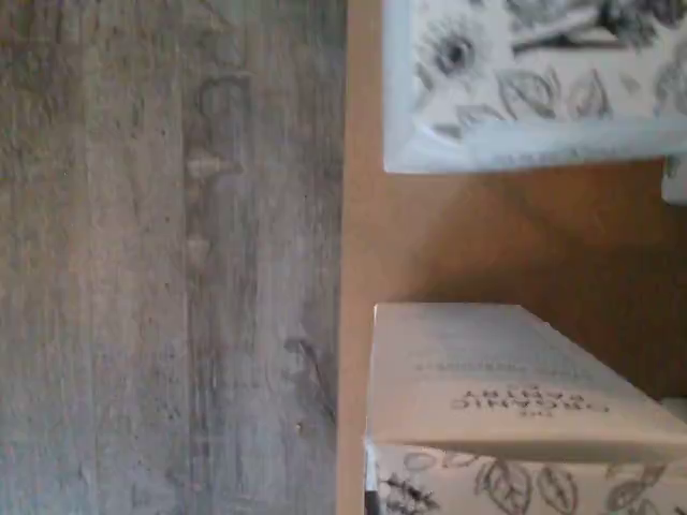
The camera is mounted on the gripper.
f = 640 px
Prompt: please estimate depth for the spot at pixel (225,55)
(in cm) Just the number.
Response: 36

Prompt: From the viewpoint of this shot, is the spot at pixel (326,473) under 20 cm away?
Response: No

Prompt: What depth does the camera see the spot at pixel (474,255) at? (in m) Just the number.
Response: 0.30

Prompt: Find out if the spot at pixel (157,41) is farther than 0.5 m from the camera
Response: No

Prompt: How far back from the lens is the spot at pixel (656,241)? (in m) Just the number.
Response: 0.30

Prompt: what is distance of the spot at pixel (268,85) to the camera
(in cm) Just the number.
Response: 36

